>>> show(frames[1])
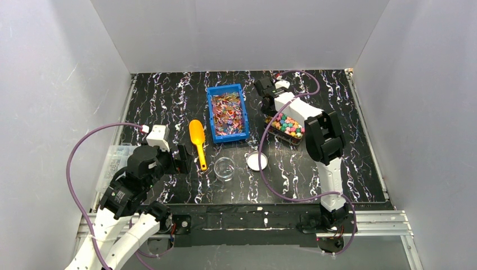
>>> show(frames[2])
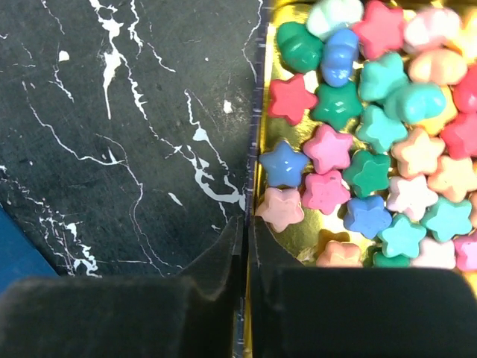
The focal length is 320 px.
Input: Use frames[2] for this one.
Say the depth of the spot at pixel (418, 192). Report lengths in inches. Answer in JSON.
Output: {"estimate_in": 6.0}
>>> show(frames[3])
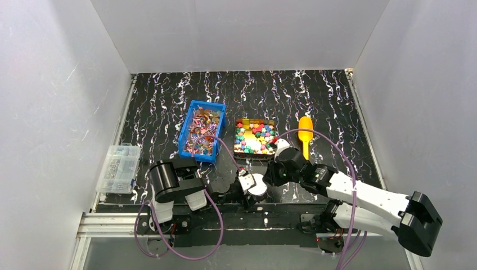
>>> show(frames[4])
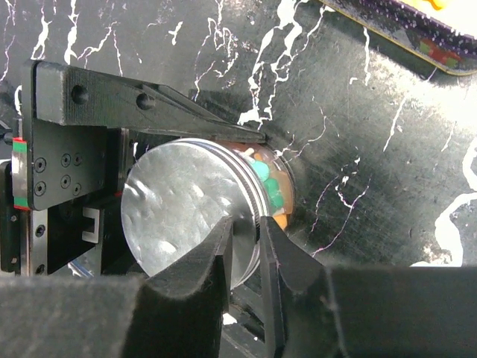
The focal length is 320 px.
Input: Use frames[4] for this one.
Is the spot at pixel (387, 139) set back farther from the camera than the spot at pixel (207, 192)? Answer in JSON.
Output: {"estimate": true}
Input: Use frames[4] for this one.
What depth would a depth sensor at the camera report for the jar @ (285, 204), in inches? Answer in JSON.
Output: {"estimate_in": 7.4}
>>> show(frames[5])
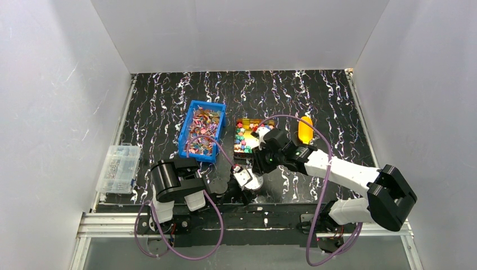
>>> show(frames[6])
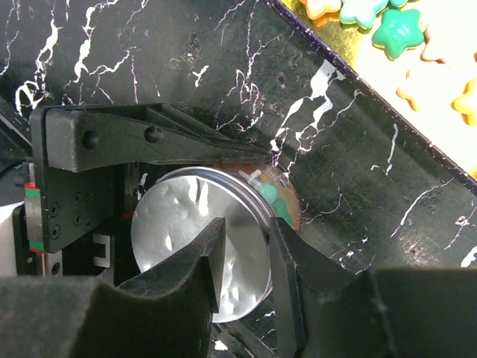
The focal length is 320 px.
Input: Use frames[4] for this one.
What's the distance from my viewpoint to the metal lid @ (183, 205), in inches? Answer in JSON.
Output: {"estimate_in": 6.3}
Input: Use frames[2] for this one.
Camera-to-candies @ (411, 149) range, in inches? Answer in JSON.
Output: {"estimate_in": 5.7}
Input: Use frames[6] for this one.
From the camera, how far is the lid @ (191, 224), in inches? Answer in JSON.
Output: {"estimate_in": 6.4}
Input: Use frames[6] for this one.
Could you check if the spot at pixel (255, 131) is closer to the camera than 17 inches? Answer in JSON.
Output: {"estimate": true}
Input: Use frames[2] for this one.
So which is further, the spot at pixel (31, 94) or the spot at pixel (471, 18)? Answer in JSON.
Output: {"estimate": "spot at pixel (31, 94)"}
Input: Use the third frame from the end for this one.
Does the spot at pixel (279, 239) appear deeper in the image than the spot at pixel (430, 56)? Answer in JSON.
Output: {"estimate": false}
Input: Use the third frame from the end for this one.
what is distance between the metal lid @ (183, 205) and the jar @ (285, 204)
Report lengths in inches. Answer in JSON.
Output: {"estimate_in": 2.4}
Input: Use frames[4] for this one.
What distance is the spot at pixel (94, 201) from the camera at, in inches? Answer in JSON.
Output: {"estimate_in": 7.3}
